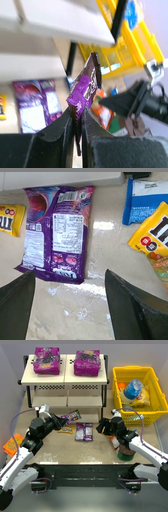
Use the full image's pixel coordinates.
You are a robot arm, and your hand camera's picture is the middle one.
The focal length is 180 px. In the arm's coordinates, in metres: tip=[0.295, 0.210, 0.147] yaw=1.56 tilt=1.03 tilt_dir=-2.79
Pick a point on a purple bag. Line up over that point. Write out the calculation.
Purple bag: pixel (56, 231)
Where the gripper would land: (115, 268)
Error right in the picture ~ -0.083 m
Error up in the picture ~ 0.059 m
Picture right, in the arm's axes = (cos(yaw), sin(yaw)) = (cos(1.56), sin(1.56)) = (0.011, 1.000)
Picture up, in the arm's axes = (-sin(yaw), cos(yaw)) = (-1.000, 0.011)
Move = error right * picture right + error up * picture up = -0.083 * (0.011, 1.000) + 0.059 * (-1.000, 0.011) = (-0.060, -0.082) m
New position = tip + move = (0.295, 0.210) + (-0.060, -0.082) = (0.235, 0.128) m
Distance to move = sqrt((-0.060)**2 + (-0.082)**2) = 0.102 m
Lined up before the move (within 0.02 m)? 0.102 >= 0.02, so no
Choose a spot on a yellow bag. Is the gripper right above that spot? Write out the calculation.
Yellow bag: pixel (1, 218)
Where the gripper would land: (115, 268)
Error right in the picture ~ -0.219 m
Error up in the picture ~ 0.099 m
Picture right, in the arm's axes = (cos(yaw), sin(yaw)) = (cos(1.56), sin(1.56)) = (0.011, 1.000)
Picture up, in the arm's axes = (-sin(yaw), cos(yaw)) = (-1.000, 0.011)
Move = error right * picture right + error up * picture up = -0.219 * (0.011, 1.000) + 0.099 * (-1.000, 0.011) = (-0.101, -0.218) m
New position = tip + move = (0.295, 0.210) + (-0.101, -0.218) = (0.194, -0.008) m
Distance to move = sqrt((-0.101)**2 + (-0.218)**2) = 0.240 m
Lined up (within 0.02 m)? 0.240 >= 0.02, so no
